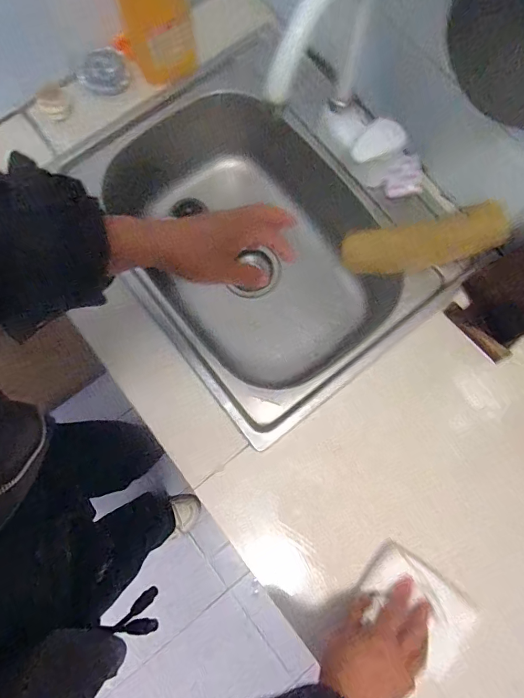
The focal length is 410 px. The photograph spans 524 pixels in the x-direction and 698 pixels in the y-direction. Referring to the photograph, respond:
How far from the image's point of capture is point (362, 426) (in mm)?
550

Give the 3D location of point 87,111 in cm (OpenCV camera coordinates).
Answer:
(-26.4, -35.9, 61.6)

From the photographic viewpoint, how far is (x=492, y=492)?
0.619m

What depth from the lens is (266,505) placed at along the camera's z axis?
0.533 metres

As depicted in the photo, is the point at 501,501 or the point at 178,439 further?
the point at 501,501

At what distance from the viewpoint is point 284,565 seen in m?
0.517

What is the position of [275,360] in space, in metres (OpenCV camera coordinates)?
(0.025, 0.021, 0.726)

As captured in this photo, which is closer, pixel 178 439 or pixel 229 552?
pixel 178 439

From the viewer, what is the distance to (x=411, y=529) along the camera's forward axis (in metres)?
0.528

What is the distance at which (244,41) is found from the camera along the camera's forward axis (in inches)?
25.40

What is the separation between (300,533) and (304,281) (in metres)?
0.426

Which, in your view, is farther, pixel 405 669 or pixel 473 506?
pixel 473 506

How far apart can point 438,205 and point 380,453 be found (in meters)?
0.370

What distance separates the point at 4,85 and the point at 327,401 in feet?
2.518

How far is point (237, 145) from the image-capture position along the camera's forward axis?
0.743 metres

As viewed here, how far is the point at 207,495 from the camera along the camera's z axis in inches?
20.77

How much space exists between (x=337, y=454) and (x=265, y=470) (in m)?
0.098

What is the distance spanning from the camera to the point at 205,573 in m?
1.208

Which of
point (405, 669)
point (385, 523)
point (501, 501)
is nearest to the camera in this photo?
point (405, 669)

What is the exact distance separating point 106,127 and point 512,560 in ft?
2.852

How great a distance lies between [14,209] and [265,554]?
1.531 feet

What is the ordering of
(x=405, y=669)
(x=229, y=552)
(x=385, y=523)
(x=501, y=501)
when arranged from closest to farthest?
(x=405, y=669) < (x=385, y=523) < (x=501, y=501) < (x=229, y=552)

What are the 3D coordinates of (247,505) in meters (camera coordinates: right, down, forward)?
(-0.020, 0.204, 0.532)
